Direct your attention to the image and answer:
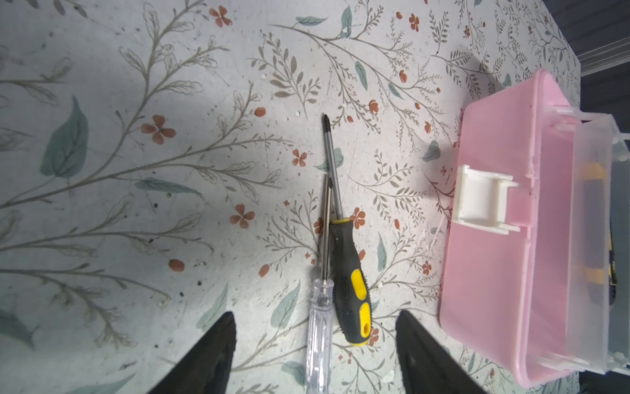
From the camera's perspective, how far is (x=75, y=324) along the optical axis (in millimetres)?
101

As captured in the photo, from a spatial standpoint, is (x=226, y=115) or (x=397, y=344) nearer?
(x=397, y=344)

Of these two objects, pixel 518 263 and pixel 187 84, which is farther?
pixel 518 263

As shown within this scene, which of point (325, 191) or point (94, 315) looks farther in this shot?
point (325, 191)

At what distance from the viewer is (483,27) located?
0.300 meters

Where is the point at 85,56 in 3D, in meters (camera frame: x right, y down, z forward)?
(-0.109, -0.063, 0.105)

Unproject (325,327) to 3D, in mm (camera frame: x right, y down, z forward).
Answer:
(7, 84, 153)

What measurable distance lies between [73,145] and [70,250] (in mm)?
45

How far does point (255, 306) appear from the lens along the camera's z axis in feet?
0.466

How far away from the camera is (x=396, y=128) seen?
0.692ft

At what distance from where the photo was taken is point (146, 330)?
0.114 m

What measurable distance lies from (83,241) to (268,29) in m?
0.155

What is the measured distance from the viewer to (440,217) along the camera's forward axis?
0.242 meters

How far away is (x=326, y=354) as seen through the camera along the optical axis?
15.3cm

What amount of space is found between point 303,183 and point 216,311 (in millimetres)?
93

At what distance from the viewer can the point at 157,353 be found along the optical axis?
0.116 meters

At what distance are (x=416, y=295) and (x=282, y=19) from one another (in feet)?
0.819

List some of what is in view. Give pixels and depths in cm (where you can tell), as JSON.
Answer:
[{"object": "clear-handled screwdriver", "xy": [319, 324]}, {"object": "black-and-yellow screwdriver", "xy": [350, 283], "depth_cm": 15.4}]
